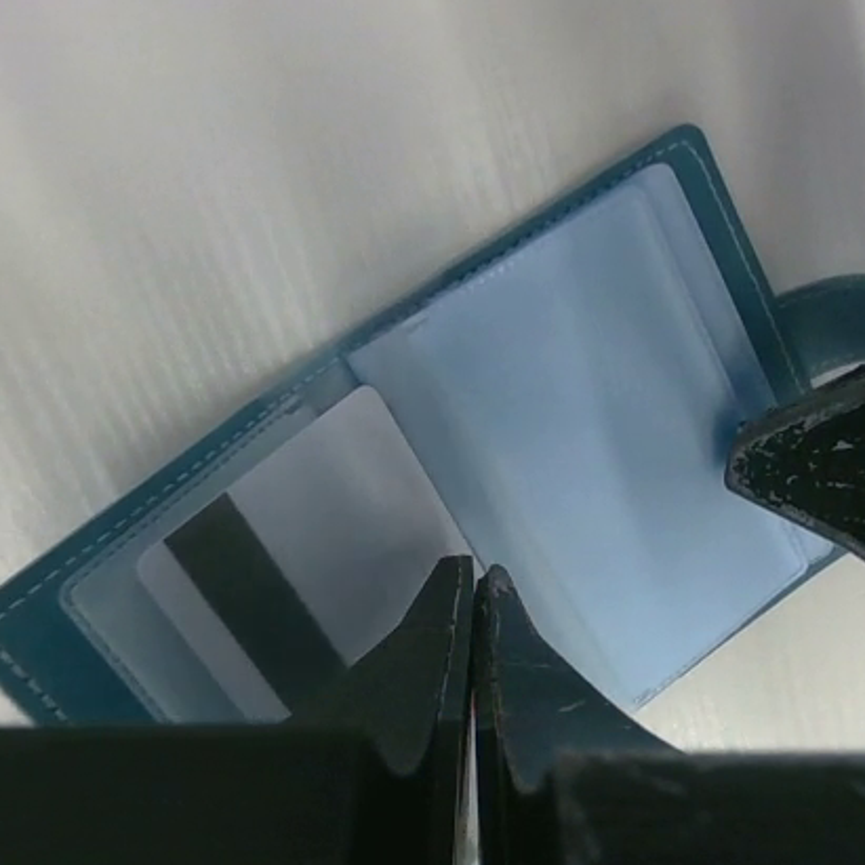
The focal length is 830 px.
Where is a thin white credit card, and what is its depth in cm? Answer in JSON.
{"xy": [302, 565], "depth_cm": 14.6}
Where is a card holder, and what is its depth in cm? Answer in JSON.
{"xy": [569, 384], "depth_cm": 16.0}
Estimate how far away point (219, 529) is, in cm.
14.2
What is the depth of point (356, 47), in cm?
14.5
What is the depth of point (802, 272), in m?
0.177
